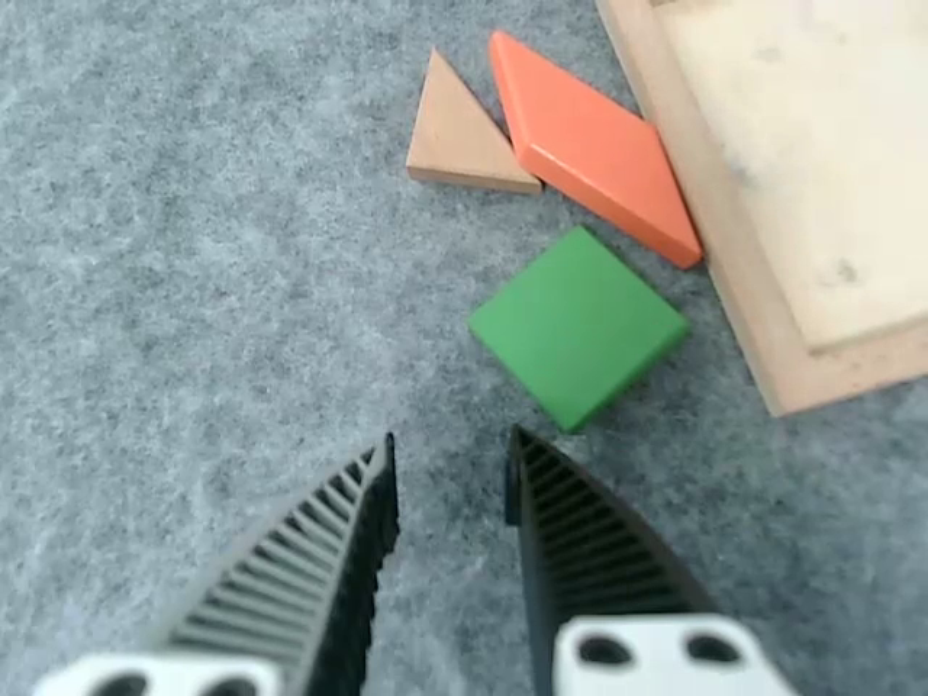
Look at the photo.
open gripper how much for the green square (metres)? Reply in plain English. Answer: About 0.033 metres.
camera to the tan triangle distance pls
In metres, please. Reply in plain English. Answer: Looks like 0.155 metres.
